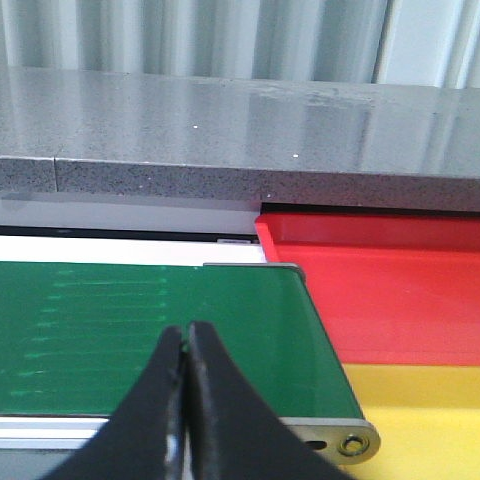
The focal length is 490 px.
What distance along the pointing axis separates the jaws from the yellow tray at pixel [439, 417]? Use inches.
around 6.9 in
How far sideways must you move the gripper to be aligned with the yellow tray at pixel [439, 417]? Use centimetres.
right: 17.0 cm
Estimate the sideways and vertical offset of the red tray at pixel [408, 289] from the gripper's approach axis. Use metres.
right: 0.215 m, then down: 0.156 m
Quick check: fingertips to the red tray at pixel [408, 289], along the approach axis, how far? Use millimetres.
around 339 mm
